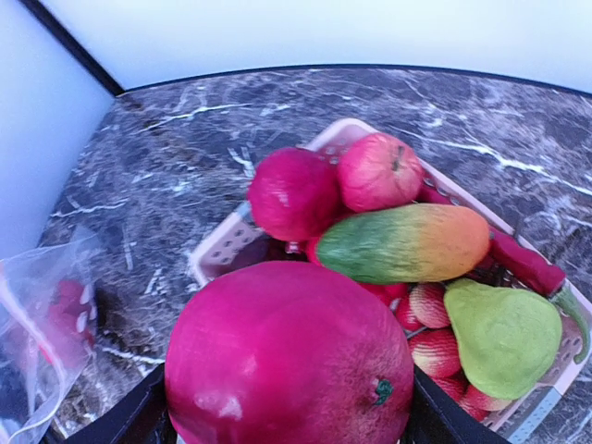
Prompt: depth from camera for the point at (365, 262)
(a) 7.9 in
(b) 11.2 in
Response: a

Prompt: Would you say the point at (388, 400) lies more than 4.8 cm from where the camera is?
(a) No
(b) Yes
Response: b

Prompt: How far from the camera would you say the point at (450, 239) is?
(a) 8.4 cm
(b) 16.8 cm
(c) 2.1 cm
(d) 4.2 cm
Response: b

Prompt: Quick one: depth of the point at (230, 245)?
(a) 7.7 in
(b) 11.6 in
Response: b

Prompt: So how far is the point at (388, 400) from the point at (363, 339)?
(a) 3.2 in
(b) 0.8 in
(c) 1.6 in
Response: b

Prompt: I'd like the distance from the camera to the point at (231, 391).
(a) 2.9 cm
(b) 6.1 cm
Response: b

